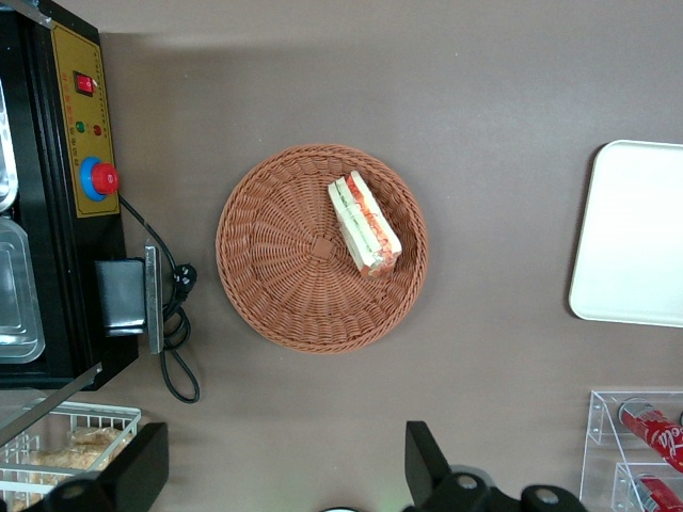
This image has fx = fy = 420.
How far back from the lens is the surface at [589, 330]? ~0.634 m
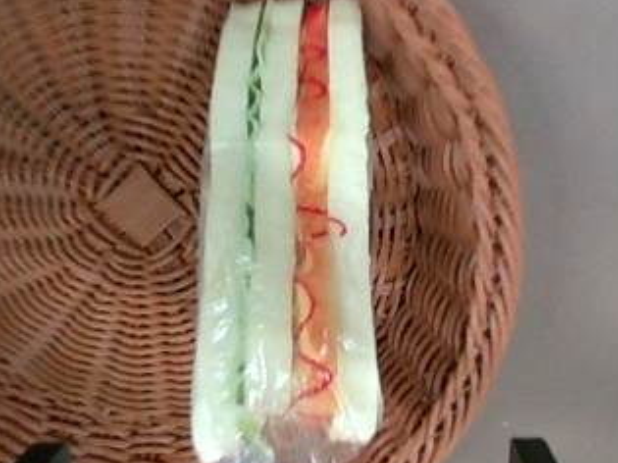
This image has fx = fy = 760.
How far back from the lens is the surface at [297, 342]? ~0.209 m
